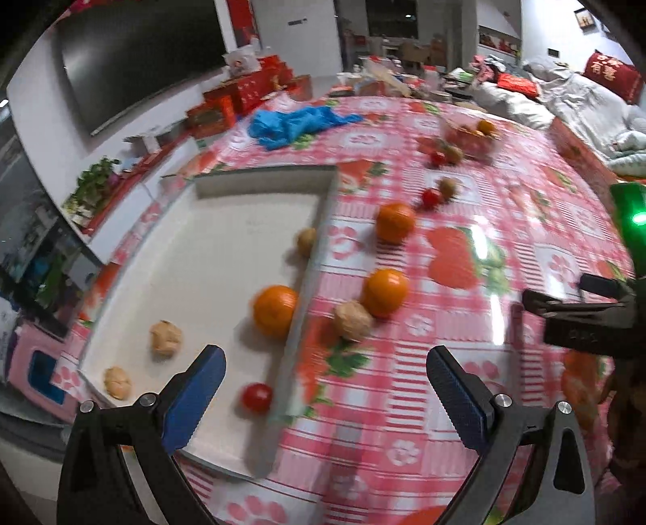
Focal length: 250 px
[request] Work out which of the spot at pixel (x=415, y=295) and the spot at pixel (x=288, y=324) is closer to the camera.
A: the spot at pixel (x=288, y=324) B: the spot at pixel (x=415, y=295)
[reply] A
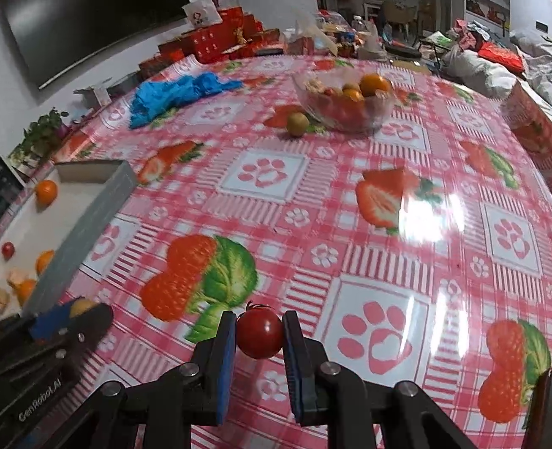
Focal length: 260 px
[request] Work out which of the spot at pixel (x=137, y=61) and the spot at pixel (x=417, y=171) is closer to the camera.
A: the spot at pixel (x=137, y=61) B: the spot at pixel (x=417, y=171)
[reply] B
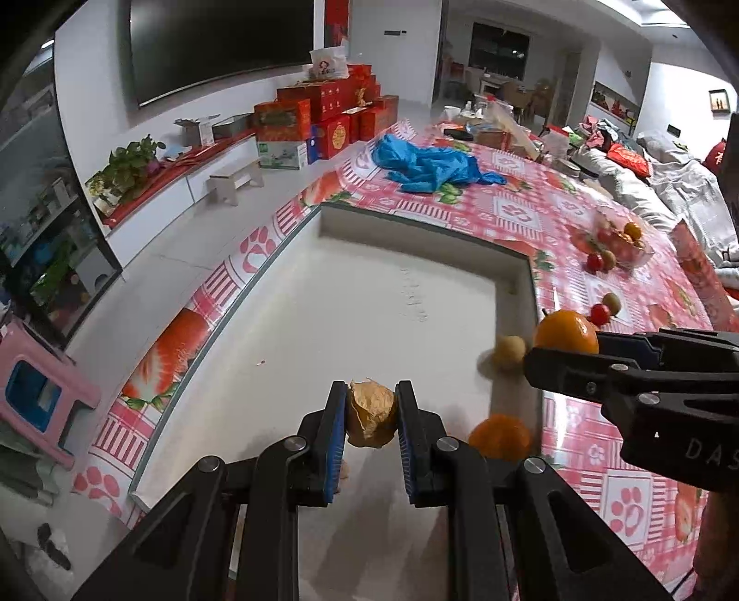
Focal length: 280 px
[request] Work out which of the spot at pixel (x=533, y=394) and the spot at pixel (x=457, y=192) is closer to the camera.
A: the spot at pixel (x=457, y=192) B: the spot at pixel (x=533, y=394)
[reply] B
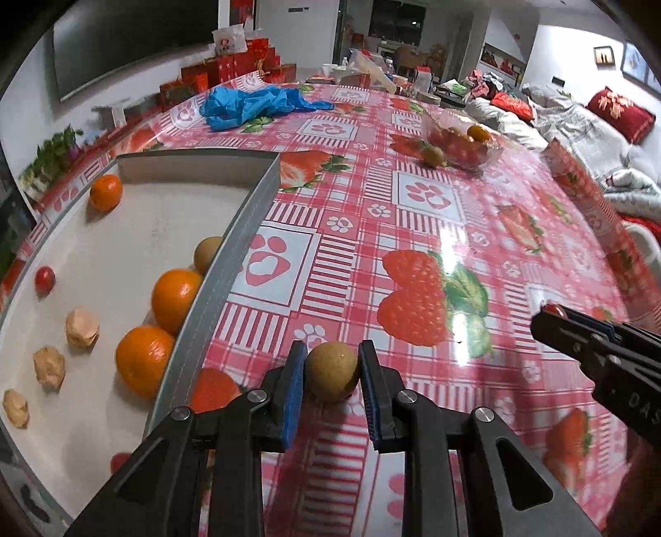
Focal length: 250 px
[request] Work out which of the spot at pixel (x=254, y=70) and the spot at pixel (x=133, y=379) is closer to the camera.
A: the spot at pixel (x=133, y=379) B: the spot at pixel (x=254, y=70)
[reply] A
